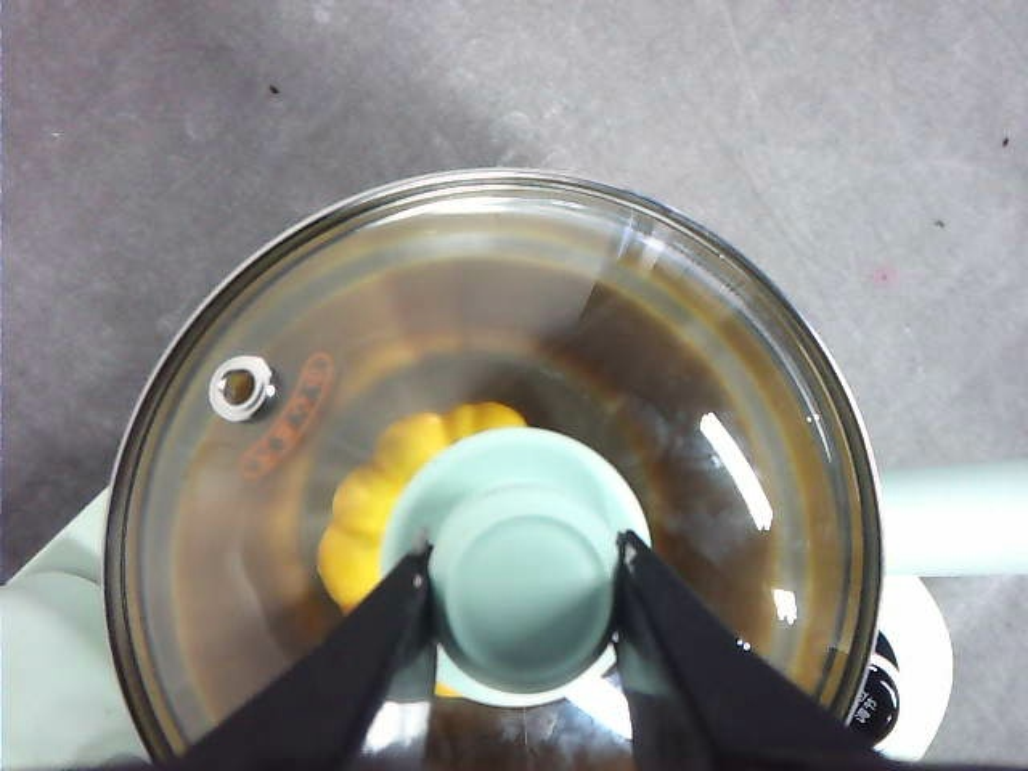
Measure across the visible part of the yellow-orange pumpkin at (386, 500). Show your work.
Actual size ≈ 4.9 cm
Endpoints: (318, 572), (479, 403)
Size in the image = √((479 - 318)² + (572 - 403)²) = 233 px
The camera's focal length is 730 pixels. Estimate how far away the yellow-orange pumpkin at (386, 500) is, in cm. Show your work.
Depth = focal length × actual size / size in the image = 730 × 4.9 / 233 = 15.4 cm
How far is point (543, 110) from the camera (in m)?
0.313
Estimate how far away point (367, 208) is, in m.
0.155
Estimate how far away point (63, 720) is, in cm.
19.1
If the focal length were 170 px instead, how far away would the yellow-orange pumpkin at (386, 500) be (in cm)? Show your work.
Depth = focal length × actual size / size in the image = 170 × 4.9 / 233 = 3.6 cm
